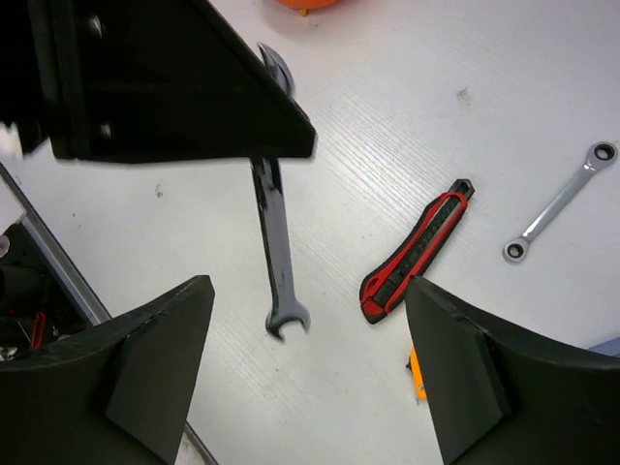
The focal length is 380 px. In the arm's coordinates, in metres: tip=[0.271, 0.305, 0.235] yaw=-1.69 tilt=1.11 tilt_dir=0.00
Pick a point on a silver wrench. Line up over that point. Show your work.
Silver wrench: pixel (602, 155)
Going straight down, the gripper lands at: (365, 308)
Offset right in the image: about 0.218 m
Offset up in the image: about 0.132 m
Image right, in the arm's axes = (cos(yaw), sin(yaw)) = (cos(-1.69), sin(-1.69)) = (-0.119, -0.993)
Image up, in the arm's axes = (-sin(yaw), cos(yaw)) = (0.993, -0.119)
Move = offset right * image right + offset up * image up = 0.218 * (-0.119, -0.993) + 0.132 * (0.993, -0.119) = (0.105, -0.232) m
New position = tip + move = (0.271, 0.305) + (0.105, -0.232) = (0.376, 0.073) m
Distance to move = sqrt(0.105^2 + (-0.232)^2) = 0.255 m
Lined up to begin with (within 0.02 m)? 0.255 >= 0.02, so no
